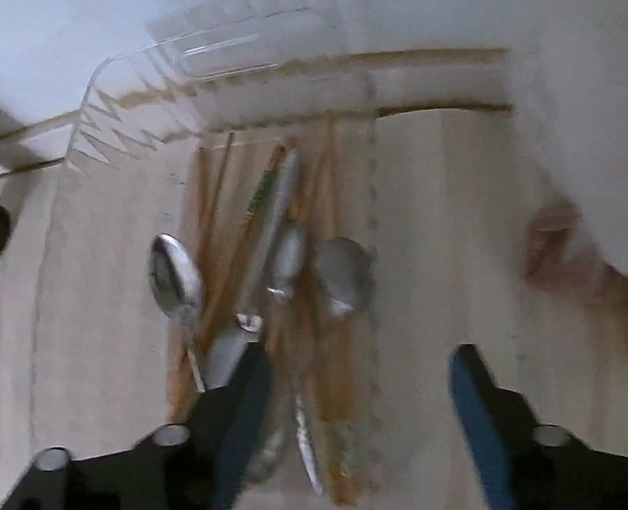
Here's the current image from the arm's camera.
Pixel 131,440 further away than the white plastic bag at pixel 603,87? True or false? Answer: true
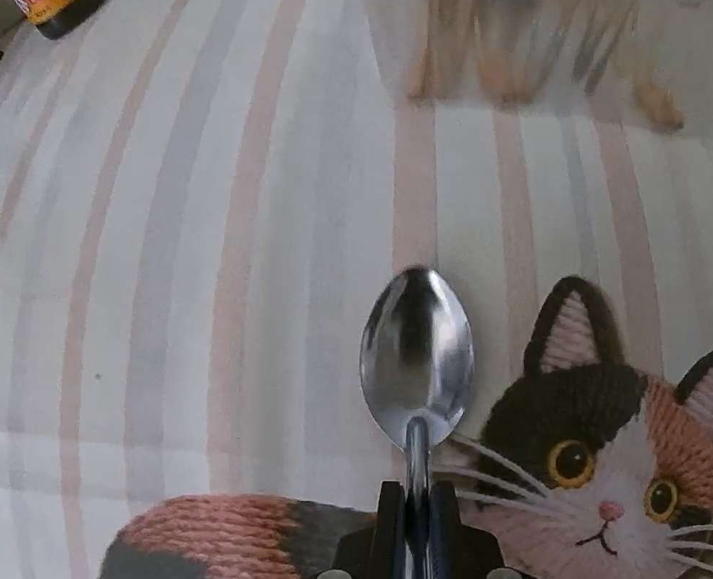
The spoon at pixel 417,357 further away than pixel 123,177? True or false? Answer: false
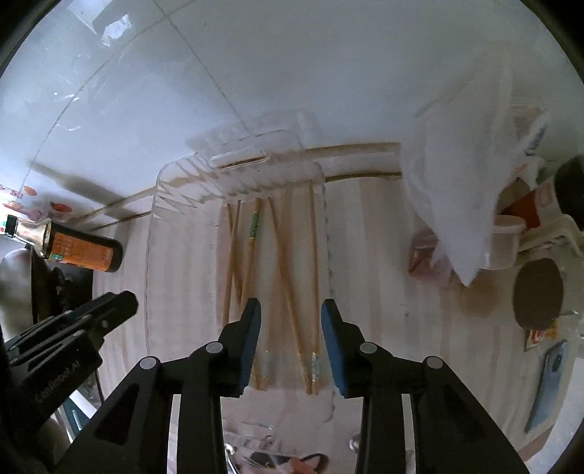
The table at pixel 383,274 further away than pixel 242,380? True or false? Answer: true
